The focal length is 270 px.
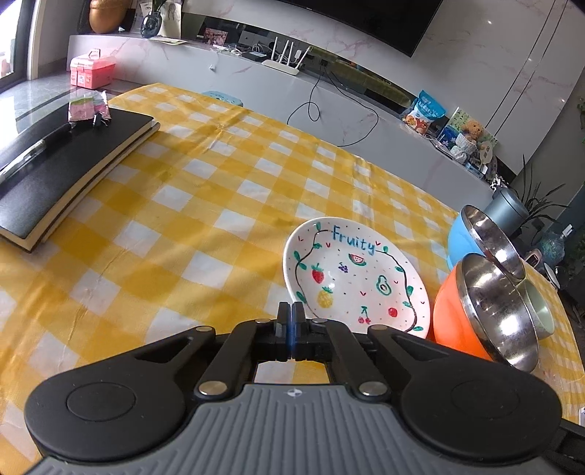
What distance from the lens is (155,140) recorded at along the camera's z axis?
274 mm

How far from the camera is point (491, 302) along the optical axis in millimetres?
222

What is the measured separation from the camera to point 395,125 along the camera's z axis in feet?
4.277

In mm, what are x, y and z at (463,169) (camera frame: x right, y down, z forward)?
(1036, -451, 1381)

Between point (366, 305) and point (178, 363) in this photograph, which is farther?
point (366, 305)

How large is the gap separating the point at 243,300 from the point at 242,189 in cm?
12.8

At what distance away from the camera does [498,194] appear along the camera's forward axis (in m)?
1.332

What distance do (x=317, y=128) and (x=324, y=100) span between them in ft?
0.543

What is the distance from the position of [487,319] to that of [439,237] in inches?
7.03

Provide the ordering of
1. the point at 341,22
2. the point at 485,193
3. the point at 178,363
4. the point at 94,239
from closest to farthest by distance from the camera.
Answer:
the point at 178,363 < the point at 94,239 < the point at 341,22 < the point at 485,193

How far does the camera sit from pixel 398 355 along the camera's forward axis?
7.5 cm

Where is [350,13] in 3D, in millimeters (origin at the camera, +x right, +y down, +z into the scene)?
(307, -1231, 1043)

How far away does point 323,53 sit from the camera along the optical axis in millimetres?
1319

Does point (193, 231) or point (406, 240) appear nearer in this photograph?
point (193, 231)

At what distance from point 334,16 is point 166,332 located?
5.262 ft

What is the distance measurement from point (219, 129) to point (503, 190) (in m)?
1.694

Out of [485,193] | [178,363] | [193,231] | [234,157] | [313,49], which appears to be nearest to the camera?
[178,363]

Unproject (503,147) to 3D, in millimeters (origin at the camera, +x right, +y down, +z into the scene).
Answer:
(1477, -676, 1406)

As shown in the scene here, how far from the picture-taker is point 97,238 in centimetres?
16.8

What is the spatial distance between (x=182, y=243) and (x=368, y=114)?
1376 mm

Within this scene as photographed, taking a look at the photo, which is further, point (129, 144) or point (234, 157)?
point (234, 157)

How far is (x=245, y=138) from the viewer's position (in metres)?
0.346

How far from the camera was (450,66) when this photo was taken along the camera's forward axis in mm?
1172
